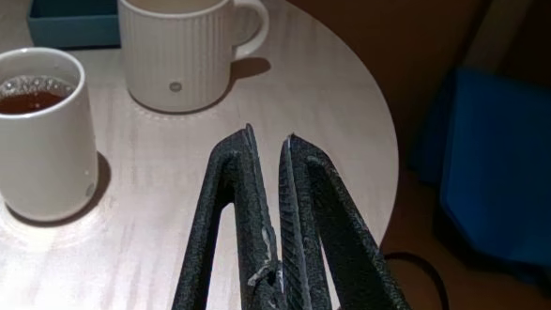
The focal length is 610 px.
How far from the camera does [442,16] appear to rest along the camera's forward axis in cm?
87.2

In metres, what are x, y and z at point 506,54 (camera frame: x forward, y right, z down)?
(0.885, 0.324, -0.141)

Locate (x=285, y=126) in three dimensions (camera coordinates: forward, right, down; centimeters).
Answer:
(49.7, 0.7, -2.3)

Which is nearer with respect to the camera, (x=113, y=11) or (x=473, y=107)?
(x=113, y=11)

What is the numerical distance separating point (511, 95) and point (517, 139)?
0.063 m

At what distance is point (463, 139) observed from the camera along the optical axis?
2.598ft

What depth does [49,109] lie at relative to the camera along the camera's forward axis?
350 millimetres

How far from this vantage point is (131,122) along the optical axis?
19.75 inches

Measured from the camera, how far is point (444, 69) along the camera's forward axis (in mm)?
940

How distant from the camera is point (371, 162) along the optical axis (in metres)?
0.460

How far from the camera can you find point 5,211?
0.426 m

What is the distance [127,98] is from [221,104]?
0.276 ft

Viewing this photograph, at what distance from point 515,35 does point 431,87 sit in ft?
0.494

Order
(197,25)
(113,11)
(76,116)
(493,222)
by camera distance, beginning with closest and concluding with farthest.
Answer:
(76,116)
(197,25)
(113,11)
(493,222)

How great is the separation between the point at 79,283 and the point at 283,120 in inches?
8.28

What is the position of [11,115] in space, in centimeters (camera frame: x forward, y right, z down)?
(37.3, -16.8, -2.5)

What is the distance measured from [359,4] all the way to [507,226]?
35.0 cm

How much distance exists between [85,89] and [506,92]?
0.628 m

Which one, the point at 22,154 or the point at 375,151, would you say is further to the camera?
the point at 375,151

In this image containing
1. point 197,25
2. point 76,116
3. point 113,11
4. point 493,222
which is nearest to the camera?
point 76,116

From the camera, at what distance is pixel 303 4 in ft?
2.745

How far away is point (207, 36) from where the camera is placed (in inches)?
17.86
